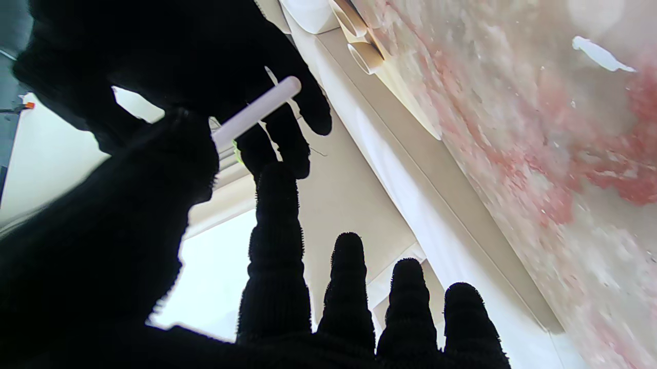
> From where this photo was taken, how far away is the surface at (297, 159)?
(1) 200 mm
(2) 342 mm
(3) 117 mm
(1) 200 mm
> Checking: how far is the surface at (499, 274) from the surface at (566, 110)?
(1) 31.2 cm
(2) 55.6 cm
(1) 31.2 cm
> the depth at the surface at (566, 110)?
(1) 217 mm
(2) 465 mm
(1) 217 mm
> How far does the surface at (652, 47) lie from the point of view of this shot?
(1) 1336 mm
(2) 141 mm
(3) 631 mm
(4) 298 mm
(2) 141 mm
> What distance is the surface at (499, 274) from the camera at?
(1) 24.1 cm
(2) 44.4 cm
(2) 44.4 cm
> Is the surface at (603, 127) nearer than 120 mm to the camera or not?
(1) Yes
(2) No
(2) No
